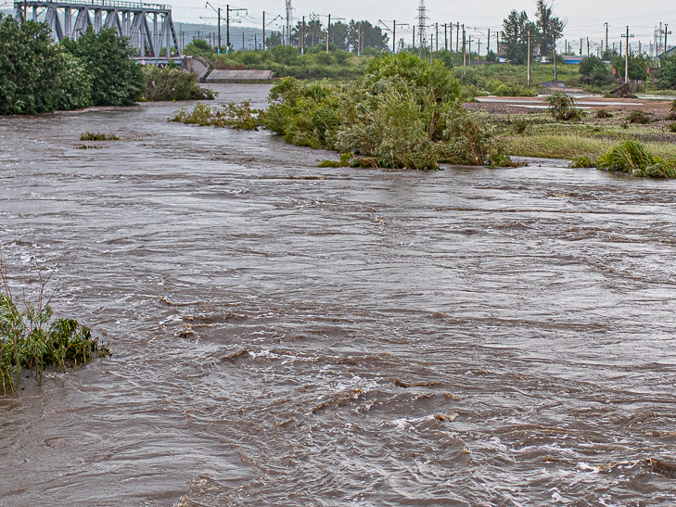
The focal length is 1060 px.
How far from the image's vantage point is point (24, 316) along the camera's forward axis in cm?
1029

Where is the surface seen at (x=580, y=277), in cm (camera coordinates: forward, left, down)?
(1410, -329, 32)

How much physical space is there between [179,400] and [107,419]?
26.5 inches

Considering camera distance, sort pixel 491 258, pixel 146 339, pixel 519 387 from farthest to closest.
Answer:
pixel 491 258 → pixel 146 339 → pixel 519 387

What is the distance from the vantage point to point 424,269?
48.7 feet

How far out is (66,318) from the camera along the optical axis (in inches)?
447

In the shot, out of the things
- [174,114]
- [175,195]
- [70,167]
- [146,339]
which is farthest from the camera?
[174,114]

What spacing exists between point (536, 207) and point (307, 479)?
14908mm

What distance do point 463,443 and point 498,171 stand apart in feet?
72.1

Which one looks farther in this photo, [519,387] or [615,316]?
[615,316]

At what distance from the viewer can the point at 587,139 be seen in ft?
116

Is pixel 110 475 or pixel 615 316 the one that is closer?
pixel 110 475

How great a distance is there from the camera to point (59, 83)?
6115 cm

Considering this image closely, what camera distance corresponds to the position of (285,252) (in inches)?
641

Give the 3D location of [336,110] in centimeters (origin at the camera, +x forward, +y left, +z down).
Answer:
(3744, 1, -509)

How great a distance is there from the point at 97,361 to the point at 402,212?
1122 cm

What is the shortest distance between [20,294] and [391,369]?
17.7 ft

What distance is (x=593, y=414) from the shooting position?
851 cm

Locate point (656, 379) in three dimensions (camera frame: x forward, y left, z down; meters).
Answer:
(9.41, -2.89, 1.14)

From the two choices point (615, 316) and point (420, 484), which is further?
point (615, 316)

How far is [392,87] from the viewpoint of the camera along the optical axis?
31183 millimetres

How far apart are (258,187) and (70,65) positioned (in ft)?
136

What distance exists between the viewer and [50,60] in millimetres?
60033
